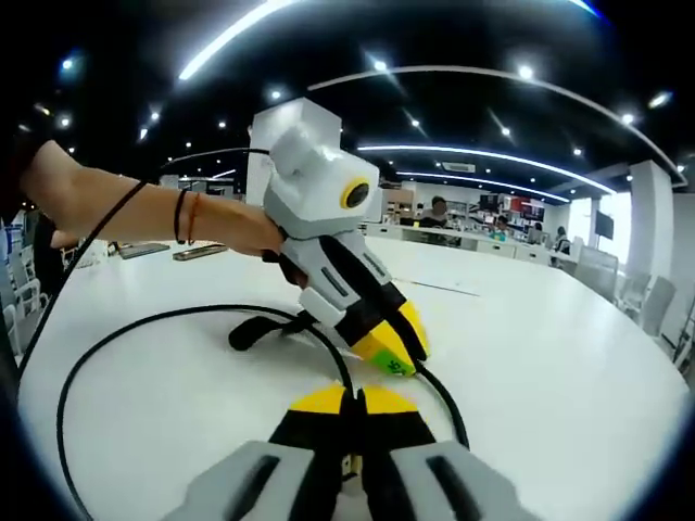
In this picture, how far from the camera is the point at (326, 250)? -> 18.4 cm, roughly.
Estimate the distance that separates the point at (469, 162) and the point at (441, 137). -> Somewhere around 150.4 cm.
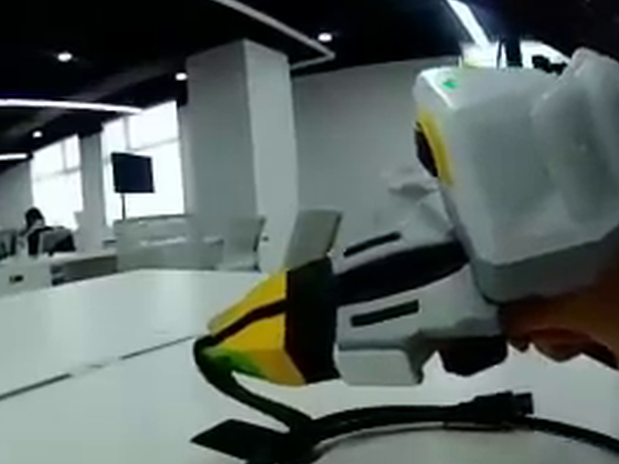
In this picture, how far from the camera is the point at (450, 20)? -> 434.9 cm, roughly.
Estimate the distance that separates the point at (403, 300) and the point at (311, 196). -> Somewhere around 520.8 cm.
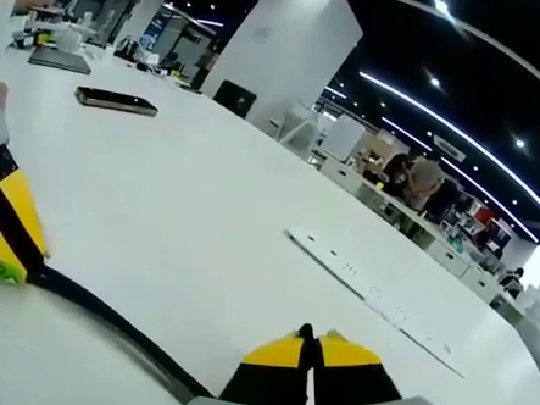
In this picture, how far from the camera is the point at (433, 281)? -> 46.8 cm, roughly.
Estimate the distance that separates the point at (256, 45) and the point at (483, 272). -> Somewhere around 326.2 cm.
